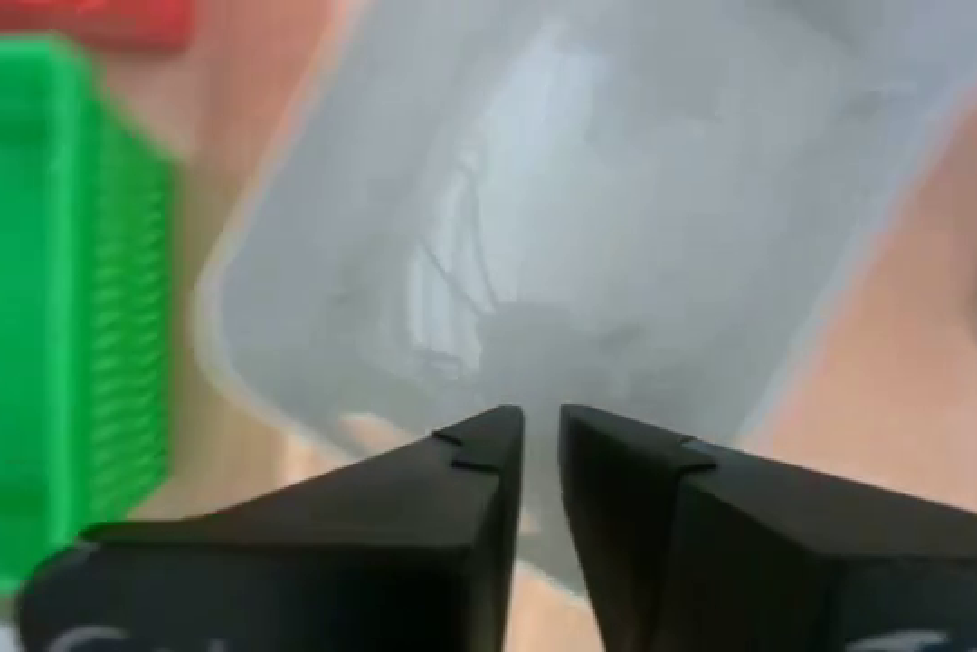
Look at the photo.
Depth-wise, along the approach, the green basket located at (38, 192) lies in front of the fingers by 0.127 m.
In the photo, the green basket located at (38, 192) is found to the left of the gripper.
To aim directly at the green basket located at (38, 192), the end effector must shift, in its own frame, up.
